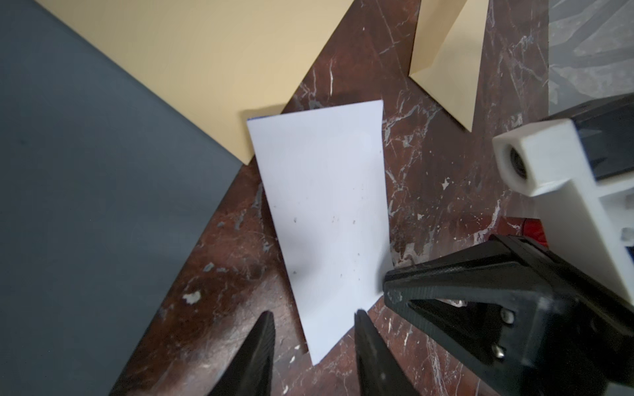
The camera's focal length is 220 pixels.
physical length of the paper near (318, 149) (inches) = 5.0
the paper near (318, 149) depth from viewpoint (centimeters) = 12.3
